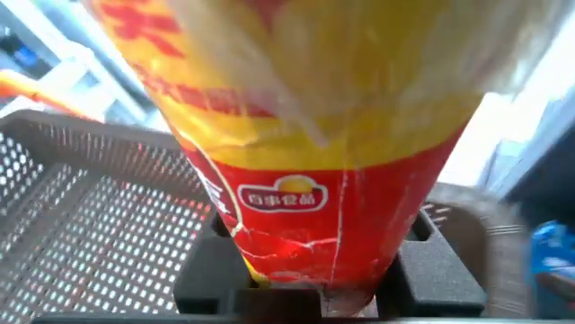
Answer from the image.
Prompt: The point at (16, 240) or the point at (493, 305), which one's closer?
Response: point at (493, 305)

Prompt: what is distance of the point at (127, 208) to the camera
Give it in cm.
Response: 34.1

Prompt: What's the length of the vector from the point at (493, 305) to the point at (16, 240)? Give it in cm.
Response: 47.0

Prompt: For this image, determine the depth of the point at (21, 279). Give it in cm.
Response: 31.9

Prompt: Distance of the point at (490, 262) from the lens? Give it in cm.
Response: 16.7

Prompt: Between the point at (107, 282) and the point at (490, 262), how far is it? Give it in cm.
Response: 33.3

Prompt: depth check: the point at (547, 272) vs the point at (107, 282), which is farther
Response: point at (547, 272)

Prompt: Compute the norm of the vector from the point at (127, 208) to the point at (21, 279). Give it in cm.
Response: 13.0

